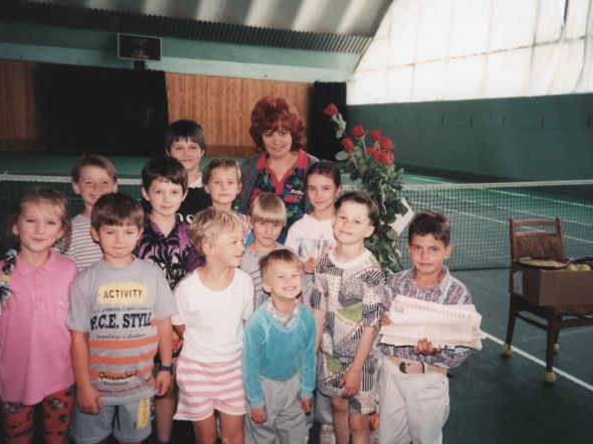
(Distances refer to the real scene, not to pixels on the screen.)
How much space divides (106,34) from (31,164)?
7.18 metres

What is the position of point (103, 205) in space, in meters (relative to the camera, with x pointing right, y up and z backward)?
(-1.04, 0.09, -2.63)

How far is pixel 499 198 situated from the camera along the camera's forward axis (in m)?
15.0

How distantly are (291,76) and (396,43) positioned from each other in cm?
545

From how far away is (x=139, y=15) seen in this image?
19.7 meters

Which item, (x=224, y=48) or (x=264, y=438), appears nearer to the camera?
(x=264, y=438)

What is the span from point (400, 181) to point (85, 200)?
237cm

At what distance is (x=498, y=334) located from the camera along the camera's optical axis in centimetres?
527

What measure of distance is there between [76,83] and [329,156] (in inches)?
477

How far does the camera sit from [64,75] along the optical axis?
67.5ft

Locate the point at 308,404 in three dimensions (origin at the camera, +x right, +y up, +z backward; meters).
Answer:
(0.07, -1.00, -2.69)

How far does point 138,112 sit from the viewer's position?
71.9 feet

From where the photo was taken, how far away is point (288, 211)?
3.86m

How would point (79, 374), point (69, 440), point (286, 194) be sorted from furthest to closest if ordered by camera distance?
1. point (286, 194)
2. point (69, 440)
3. point (79, 374)

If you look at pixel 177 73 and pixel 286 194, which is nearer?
pixel 286 194

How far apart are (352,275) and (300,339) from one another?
1.54ft

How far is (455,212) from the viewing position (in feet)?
40.0

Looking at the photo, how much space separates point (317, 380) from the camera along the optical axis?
2.99 metres

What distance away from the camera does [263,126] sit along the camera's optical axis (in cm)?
386

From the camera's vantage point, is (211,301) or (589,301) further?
(589,301)

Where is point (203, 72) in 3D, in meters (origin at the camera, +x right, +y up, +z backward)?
(-4.35, 7.02, -22.87)

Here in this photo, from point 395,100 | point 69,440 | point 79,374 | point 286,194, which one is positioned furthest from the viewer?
point 395,100

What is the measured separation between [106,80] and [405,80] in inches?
506
